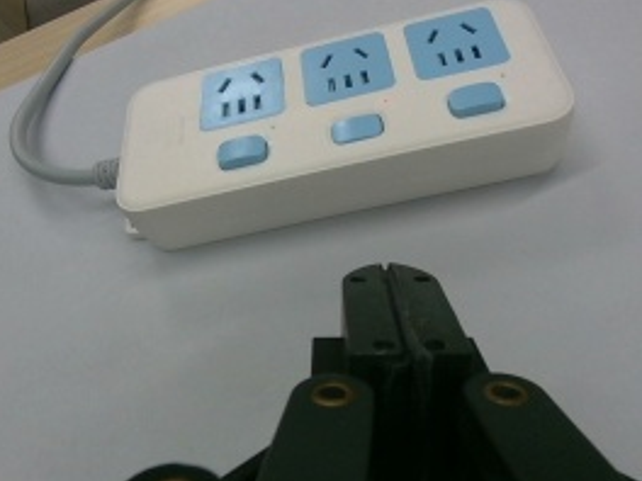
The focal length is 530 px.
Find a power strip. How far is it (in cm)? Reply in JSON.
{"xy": [412, 108], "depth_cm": 18.6}
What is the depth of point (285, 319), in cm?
18.7
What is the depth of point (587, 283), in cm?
17.4
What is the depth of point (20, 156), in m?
0.24
